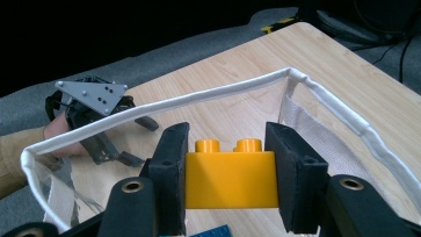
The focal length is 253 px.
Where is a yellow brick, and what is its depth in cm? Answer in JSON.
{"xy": [230, 179], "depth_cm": 8.9}
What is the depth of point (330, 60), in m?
0.52
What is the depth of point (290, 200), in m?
0.08
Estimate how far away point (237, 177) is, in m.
0.09
